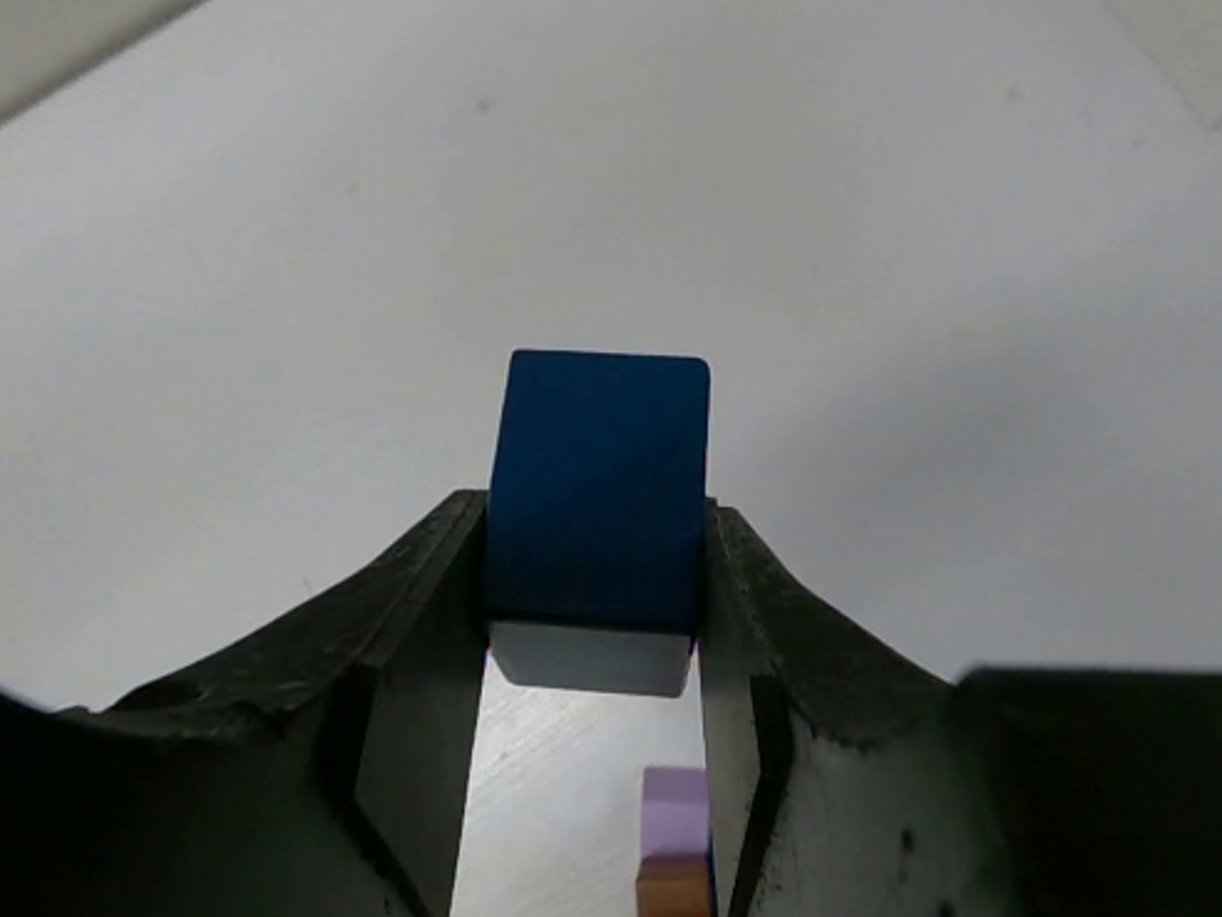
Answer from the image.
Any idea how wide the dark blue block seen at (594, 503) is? 2.8 cm or so.
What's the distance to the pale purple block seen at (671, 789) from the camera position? The pale purple block seen at (671, 789) sits about 43.8 cm away.
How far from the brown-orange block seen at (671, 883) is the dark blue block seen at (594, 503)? My estimate is 31.9 cm.
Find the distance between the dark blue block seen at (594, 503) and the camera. Somewhere near 13.1 cm.
